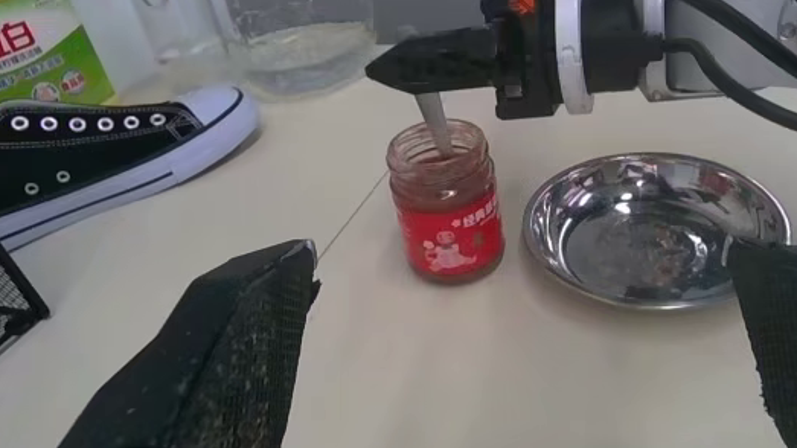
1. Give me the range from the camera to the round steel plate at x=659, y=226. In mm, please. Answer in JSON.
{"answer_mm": 344}
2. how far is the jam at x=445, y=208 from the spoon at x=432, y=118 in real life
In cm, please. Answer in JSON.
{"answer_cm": 4.6}
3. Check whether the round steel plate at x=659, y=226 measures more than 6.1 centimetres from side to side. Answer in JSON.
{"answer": true}
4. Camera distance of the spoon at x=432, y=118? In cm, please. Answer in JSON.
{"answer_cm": 30.3}
